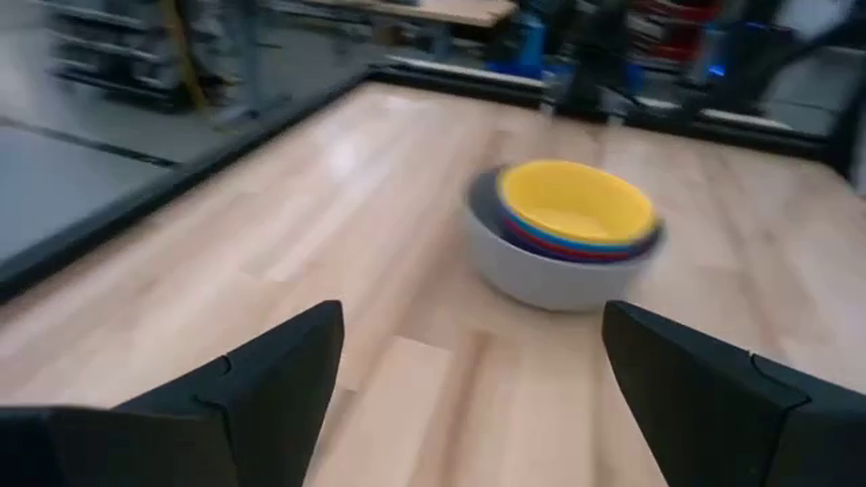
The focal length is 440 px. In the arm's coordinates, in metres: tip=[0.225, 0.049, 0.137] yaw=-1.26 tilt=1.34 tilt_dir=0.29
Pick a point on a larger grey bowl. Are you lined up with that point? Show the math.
Larger grey bowl: at (555, 284)
Going straight down, the gripper lands: below the image
Gap right in the image ≈ 0.083 m
Gap up in the image ≈ 0.163 m
Image right, in the arm's axes = (cos(yaw), sin(yaw)) = (cos(-1.26), sin(-1.26)) = (0.306, -0.952)
Image up, in the arm's axes = (-sin(yaw), cos(yaw)) = (0.952, 0.306)
Move = gap right × image right + gap up × image up = 0.083 × (0.306, -0.952) + 0.163 × (0.952, 0.306) = (0.181, -0.029) m
New position = tip + move = (0.225, 0.049) + (0.181, -0.029) = (0.406, 0.020) m
Distance to move = √(0.181² + (-0.029)²) = 0.183 m
Lined up (within 0.02 m)? 0.183 ≥ 0.02, so no
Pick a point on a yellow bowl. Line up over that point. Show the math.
Yellow bowl: at (573, 200)
Going straight down, the gripper lands: below the image
Gap right in the image ≈ 0.118 m
Gap up in the image ≈ 0.265 m
Image right, in the arm's axes = (cos(yaw), sin(yaw)) = (cos(-1.26), sin(-1.26)) = (0.306, -0.952)
Image up, in the arm's axes = (-sin(yaw), cos(yaw)) = (0.952, 0.306)
Move = gap right × image right + gap up × image up = 0.118 × (0.306, -0.952) + 0.265 × (0.952, 0.306) = (0.288, -0.031) m
New position = tip + move = (0.225, 0.049) + (0.288, -0.031) = (0.513, 0.018) m
Distance to move = √(0.288² + (-0.031)²) = 0.290 m
Already lined up (within 0.02 m)? 0.290 ≥ 0.02, so no
